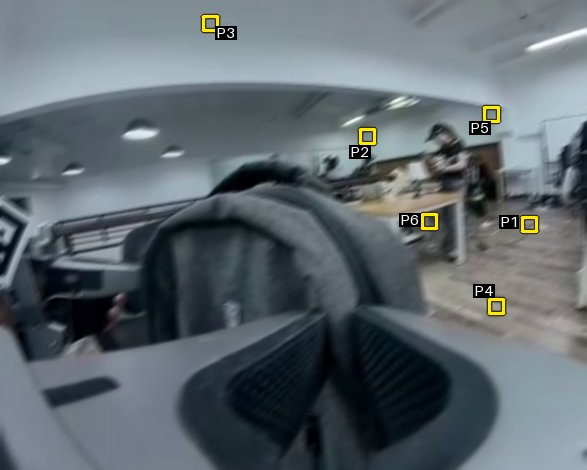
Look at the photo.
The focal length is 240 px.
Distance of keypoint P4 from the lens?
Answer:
4.7ft.
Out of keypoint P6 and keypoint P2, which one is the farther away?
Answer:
Keypoint P2.
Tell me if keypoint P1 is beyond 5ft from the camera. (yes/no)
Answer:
Yes.
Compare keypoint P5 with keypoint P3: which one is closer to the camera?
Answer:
Keypoint P3.
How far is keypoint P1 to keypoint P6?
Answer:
5.8ft.
